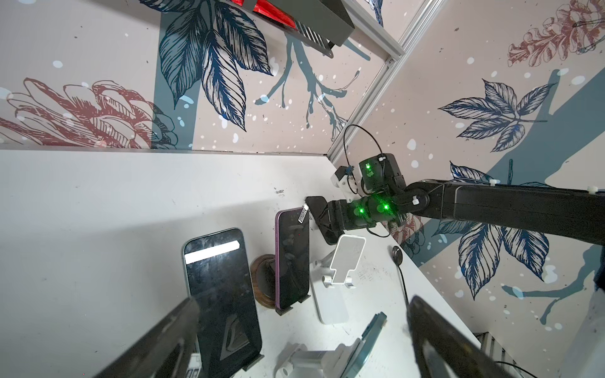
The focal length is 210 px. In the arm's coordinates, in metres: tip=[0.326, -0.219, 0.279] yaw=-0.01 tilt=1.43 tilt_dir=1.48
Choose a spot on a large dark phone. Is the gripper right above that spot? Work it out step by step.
Large dark phone: pixel (219, 282)
Spot straight below the gripper: below the image
Error right in the image ~ -0.022 m
Error up in the image ~ 0.088 m
Image right, in the arm's axes = (cos(yaw), sin(yaw)) = (cos(-0.01), sin(-0.01)) = (1.000, -0.010)
Image up, in the arm's axes = (-sin(yaw), cos(yaw)) = (0.010, 1.000)
Move = error right * image right + error up * image up = -0.022 * (1.000, -0.010) + 0.088 * (0.010, 1.000) = (-0.021, 0.088) m
Target = tip + move = (0.326, -0.219) + (-0.021, 0.088) = (0.305, -0.131) m
Distance to move = sqrt((-0.021)**2 + 0.088**2) = 0.090 m
Lined up (within 0.02 m)? 0.090 >= 0.02, so no
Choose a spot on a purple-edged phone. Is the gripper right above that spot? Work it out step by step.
Purple-edged phone: pixel (290, 226)
Spot straight below the gripper: below the image
Error right in the image ~ 0.058 m
Error up in the image ~ 0.192 m
Image right, in the arm's axes = (cos(yaw), sin(yaw)) = (cos(-0.01), sin(-0.01)) = (1.000, -0.010)
Image up, in the arm's axes = (-sin(yaw), cos(yaw)) = (0.010, 1.000)
Move = error right * image right + error up * image up = 0.058 * (1.000, -0.010) + 0.192 * (0.010, 1.000) = (0.060, 0.191) m
Target = tip + move = (0.326, -0.219) + (0.060, 0.191) = (0.386, -0.028) m
Distance to move = sqrt(0.060**2 + 0.191**2) = 0.200 m
Lined up (within 0.02 m)? 0.200 >= 0.02, so no
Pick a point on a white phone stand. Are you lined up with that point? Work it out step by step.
White phone stand: pixel (331, 271)
Spot straight below the gripper: below the image
Error right in the image ~ 0.175 m
Error up in the image ~ 0.190 m
Image right, in the arm's axes = (cos(yaw), sin(yaw)) = (cos(-0.01), sin(-0.01)) = (1.000, -0.010)
Image up, in the arm's axes = (-sin(yaw), cos(yaw)) = (0.010, 1.000)
Move = error right * image right + error up * image up = 0.175 * (1.000, -0.010) + 0.190 * (0.010, 1.000) = (0.177, 0.188) m
Target = tip + move = (0.326, -0.219) + (0.177, 0.188) = (0.503, -0.031) m
Distance to move = sqrt(0.177**2 + 0.188**2) = 0.258 m
Lined up (within 0.02 m)? 0.258 >= 0.02, so no
